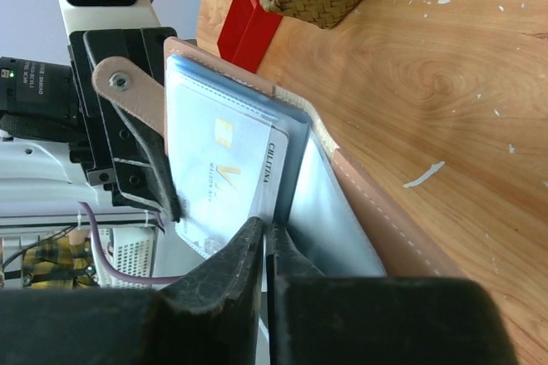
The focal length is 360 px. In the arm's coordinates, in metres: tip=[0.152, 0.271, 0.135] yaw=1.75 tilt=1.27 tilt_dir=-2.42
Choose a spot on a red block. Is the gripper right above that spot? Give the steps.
Red block: at (249, 27)
Spot straight below the gripper: (446, 219)
Error right in the image: about -0.198 m
Error up in the image: about 0.199 m
Image right, in the arm's axes = (cos(yaw), sin(yaw)) = (cos(1.75), sin(1.75)) = (-0.178, 0.984)
Image up, in the arm's axes = (-sin(yaw), cos(yaw)) = (-0.984, -0.178)
Move = error right * image right + error up * image up = -0.198 * (-0.178, 0.984) + 0.199 * (-0.984, -0.178) = (-0.161, -0.230) m
Goal = tip + move = (0.152, 0.271) + (-0.161, -0.230) = (-0.009, 0.041) m
Distance to move = sqrt((-0.161)^2 + (-0.230)^2) = 0.281 m
Lined up (within 0.02 m)? 0.281 >= 0.02, so no
